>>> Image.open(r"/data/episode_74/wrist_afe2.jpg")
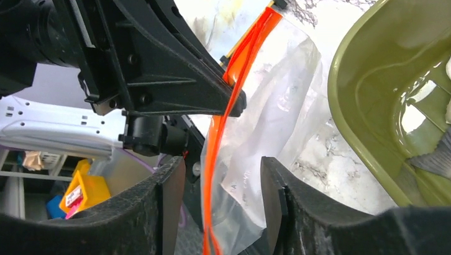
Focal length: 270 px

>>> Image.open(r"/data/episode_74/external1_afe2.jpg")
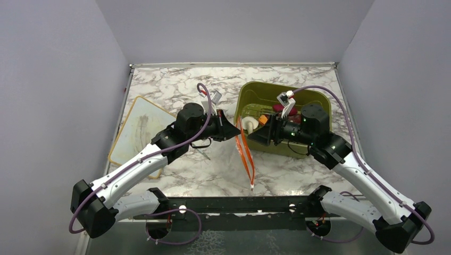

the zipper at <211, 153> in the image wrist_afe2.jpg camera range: 19 centimeters
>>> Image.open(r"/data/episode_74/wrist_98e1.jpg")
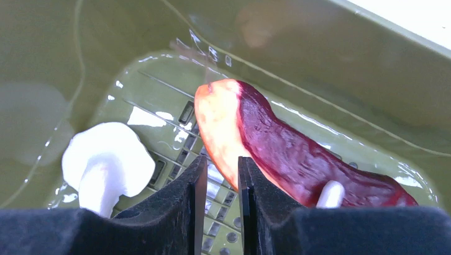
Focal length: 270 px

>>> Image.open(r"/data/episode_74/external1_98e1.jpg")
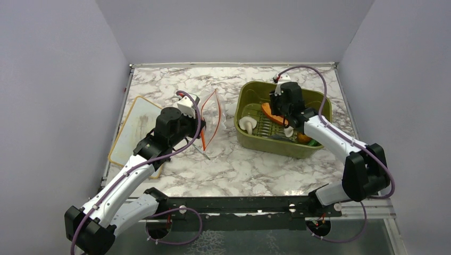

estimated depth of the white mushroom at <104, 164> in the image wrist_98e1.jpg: 23 centimeters
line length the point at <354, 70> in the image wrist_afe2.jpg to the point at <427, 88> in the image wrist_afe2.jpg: 13 centimeters
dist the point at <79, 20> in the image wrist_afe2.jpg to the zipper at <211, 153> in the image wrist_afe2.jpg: 12 centimeters
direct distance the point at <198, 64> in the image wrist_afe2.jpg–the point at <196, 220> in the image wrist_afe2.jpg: 42 centimeters
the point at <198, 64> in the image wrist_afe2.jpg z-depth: 17 centimeters
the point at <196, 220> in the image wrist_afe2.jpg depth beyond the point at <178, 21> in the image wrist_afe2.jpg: 34 centimeters
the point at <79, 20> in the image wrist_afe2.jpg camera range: 16 centimeters
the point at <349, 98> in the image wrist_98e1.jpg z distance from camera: 20 centimeters
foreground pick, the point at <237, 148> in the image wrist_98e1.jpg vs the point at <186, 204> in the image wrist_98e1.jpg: the point at <186, 204> in the image wrist_98e1.jpg
